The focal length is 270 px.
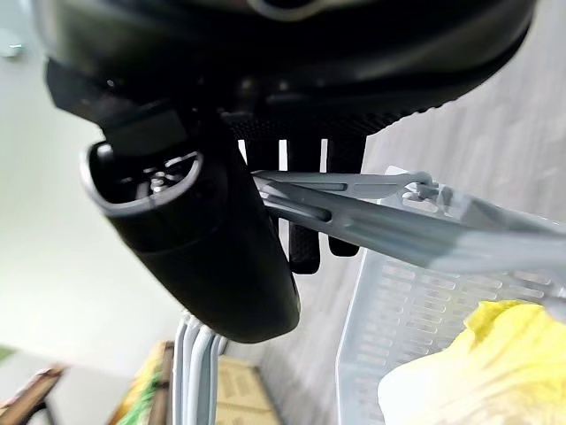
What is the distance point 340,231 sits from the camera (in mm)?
89

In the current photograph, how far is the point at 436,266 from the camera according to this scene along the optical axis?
85 mm

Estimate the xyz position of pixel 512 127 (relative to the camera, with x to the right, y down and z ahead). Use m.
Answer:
(0.716, -0.287, 0.825)

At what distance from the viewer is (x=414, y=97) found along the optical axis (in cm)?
5.2

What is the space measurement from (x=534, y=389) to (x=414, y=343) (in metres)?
0.093

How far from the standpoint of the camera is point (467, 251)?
0.272 ft

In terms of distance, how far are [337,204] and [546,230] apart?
0.083m

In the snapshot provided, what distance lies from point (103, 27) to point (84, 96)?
16 millimetres

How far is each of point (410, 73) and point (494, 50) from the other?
0.016m

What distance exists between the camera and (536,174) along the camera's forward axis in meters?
0.715

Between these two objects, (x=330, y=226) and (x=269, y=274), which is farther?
(x=330, y=226)

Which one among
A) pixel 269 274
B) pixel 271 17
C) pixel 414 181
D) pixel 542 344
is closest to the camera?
pixel 271 17

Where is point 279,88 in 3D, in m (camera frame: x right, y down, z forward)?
(-0.001, -0.024, 0.049)

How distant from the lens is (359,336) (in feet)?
0.915

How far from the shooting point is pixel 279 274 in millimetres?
68

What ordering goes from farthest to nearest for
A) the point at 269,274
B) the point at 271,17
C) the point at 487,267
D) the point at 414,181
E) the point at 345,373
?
the point at 345,373, the point at 414,181, the point at 487,267, the point at 269,274, the point at 271,17

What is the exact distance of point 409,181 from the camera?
0.472 feet

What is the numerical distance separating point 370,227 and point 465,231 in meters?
0.030

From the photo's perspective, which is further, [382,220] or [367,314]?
[367,314]

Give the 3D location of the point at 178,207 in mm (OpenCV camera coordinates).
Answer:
(-18, -2, 47)

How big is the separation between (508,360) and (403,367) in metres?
0.082

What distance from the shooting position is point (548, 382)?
179 mm
